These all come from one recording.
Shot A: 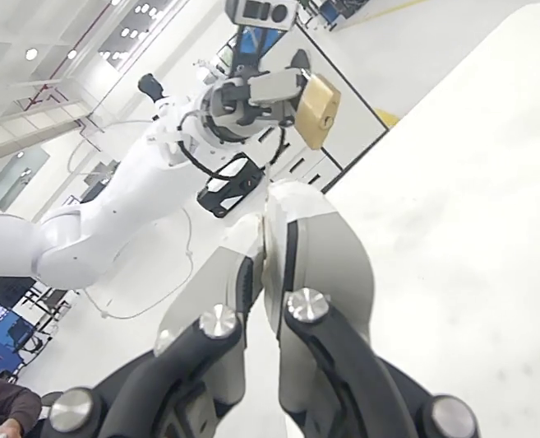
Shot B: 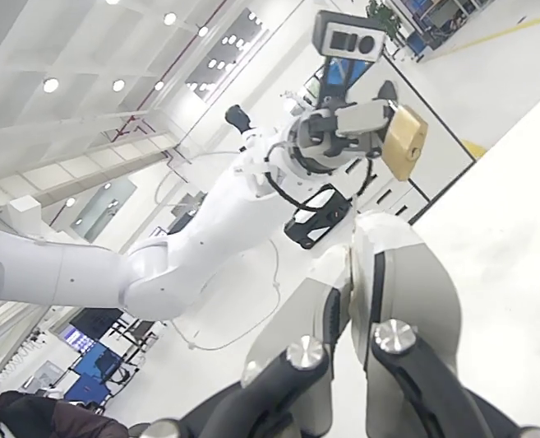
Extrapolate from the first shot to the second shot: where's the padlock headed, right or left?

right

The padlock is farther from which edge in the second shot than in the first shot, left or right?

left

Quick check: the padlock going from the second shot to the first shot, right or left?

left

